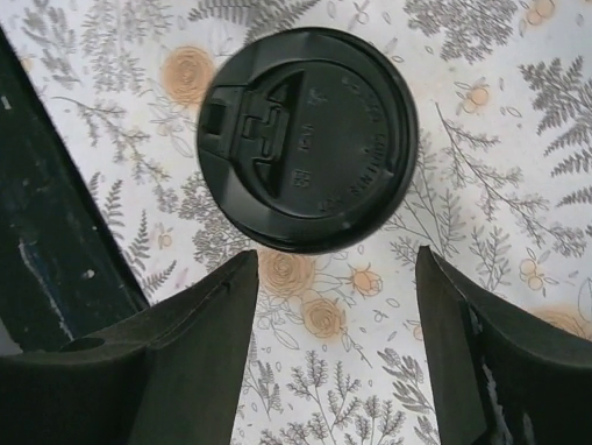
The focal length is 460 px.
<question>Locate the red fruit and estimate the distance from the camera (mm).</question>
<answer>not in the image</answer>
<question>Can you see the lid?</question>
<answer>yes</answer>
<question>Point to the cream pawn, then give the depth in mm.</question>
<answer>not in the image</answer>
